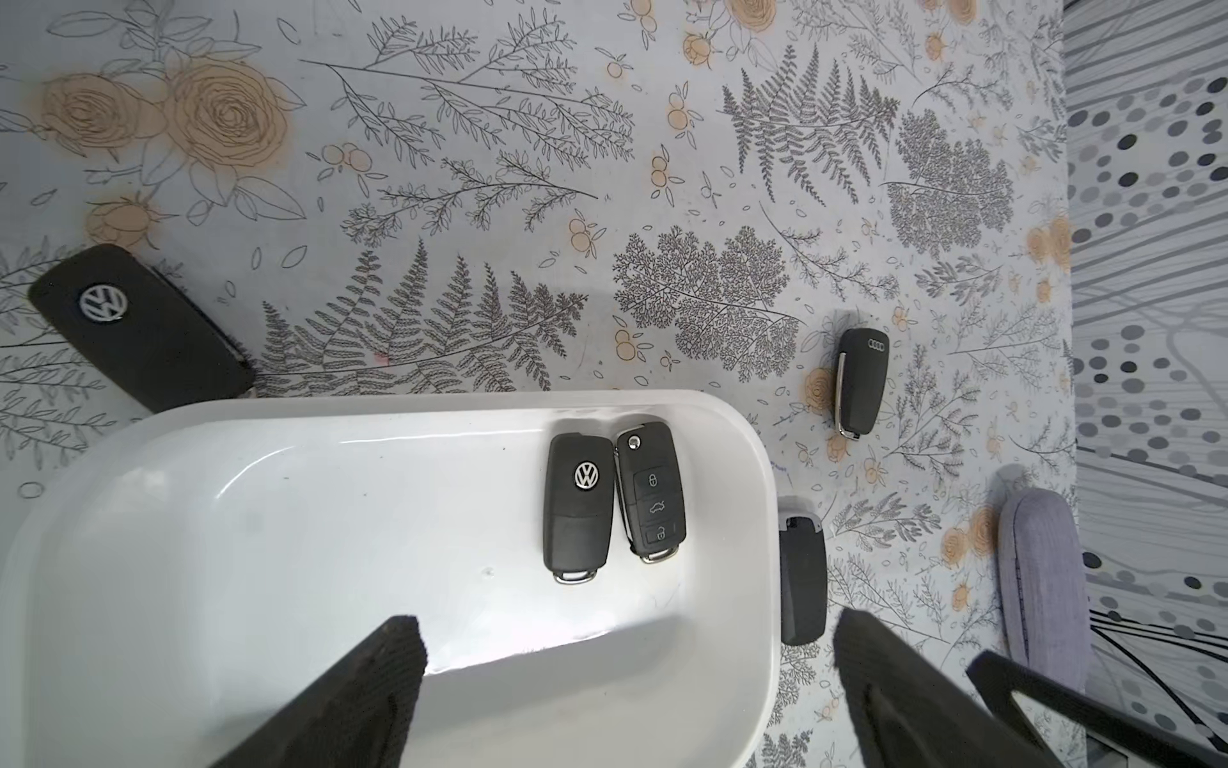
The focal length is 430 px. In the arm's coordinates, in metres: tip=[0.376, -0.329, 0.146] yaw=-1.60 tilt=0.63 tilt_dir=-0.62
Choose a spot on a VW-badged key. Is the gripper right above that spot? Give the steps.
VW-badged key: pixel (580, 508)
Spot straight below the gripper: (523, 504)
Error right in the picture ≈ 0.025 m
Error up in the picture ≈ 0.000 m
Picture right, in the arm's axes = (cos(yaw), sin(yaw)) = (cos(-1.60), sin(-1.60)) = (-0.029, -1.000)
Picture up, in the arm's axes = (-sin(yaw), cos(yaw)) = (1.000, -0.029)
Move = error right × picture right + error up × picture up = 0.025 × (-0.029, -1.000) + 0.000 × (1.000, -0.029) = (-0.001, -0.025) m
New position = tip + move = (0.376, -0.329) + (-0.001, -0.025) = (0.375, -0.354) m
Distance to move = √((-0.001)² + (-0.025)²) = 0.025 m
Lined up (within 0.02 m)? 0.025 ≥ 0.02, so no
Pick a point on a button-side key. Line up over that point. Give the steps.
Button-side key: pixel (650, 496)
Spot straight below the gripper: (523, 504)
Error right in the picture ≈ 0.062 m
Error up in the picture ≈ 0.002 m
Picture right, in the arm's axes = (cos(yaw), sin(yaw)) = (cos(-1.60), sin(-1.60)) = (-0.029, -1.000)
Picture up, in the arm's axes = (-sin(yaw), cos(yaw)) = (1.000, -0.029)
Move = error right × picture right + error up × picture up = 0.062 × (-0.029, -1.000) + 0.002 × (1.000, -0.029) = (0.000, -0.062) m
New position = tip + move = (0.376, -0.329) + (0.000, -0.062) = (0.376, -0.391) m
Distance to move = √(0.000² + (-0.062)²) = 0.062 m
Lined up before the move (within 0.02 m)? 0.062 ≥ 0.02, so no
